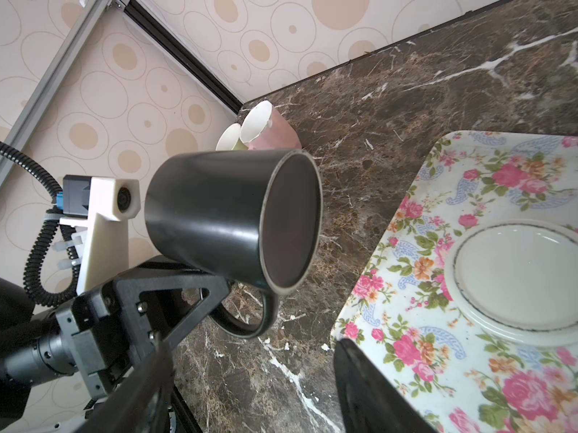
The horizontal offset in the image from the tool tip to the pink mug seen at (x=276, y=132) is 4 centimetres right.
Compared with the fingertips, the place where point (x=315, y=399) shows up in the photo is lower.
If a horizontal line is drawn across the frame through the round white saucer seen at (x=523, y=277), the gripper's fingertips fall below it.
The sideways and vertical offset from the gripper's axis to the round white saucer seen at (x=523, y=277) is 18 centimetres right and 2 centimetres down.
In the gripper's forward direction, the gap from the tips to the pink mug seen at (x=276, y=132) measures 39 centimetres.
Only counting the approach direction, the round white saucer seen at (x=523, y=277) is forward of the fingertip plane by 7 centimetres.
